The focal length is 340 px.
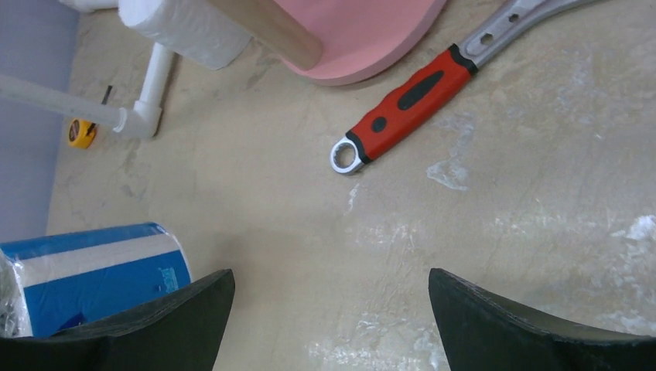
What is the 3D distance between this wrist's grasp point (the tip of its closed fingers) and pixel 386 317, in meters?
0.14

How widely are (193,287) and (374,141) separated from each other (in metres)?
0.19

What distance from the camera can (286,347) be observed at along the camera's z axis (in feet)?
1.00

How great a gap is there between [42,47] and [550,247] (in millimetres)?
909

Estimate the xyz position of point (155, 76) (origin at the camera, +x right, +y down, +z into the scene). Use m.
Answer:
(-0.241, -0.153, 0.450)

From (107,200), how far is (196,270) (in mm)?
251

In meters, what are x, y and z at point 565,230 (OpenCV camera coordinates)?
(0.143, 0.025, 0.206)

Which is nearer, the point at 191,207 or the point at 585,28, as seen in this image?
the point at 585,28

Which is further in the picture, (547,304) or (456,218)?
(456,218)

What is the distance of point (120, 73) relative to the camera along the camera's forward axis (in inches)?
22.21

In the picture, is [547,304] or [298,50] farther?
[298,50]

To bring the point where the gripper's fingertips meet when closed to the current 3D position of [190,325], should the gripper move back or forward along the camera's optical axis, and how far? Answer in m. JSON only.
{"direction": "back", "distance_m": 0.046}

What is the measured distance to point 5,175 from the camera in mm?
608

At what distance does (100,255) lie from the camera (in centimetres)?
23.3

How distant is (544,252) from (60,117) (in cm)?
85.8

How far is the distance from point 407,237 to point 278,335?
15.6 cm

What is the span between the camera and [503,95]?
9.29 inches

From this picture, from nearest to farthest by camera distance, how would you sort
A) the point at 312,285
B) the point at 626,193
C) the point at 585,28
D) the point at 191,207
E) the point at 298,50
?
the point at 626,193
the point at 585,28
the point at 298,50
the point at 312,285
the point at 191,207

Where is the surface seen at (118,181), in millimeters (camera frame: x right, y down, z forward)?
(-332, -13, 514)

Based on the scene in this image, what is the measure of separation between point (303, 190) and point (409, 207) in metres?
0.11

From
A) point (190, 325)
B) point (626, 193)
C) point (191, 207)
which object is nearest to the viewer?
point (190, 325)

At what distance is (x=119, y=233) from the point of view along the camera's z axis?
257 millimetres

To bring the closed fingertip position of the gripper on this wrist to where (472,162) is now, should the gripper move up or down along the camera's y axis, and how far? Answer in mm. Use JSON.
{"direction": "up", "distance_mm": 55}

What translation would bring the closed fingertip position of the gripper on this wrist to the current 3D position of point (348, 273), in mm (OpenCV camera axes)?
(14, 35, 135)

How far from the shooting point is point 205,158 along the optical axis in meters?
0.41

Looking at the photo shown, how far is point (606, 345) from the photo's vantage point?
52 millimetres

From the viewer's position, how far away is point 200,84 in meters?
0.43
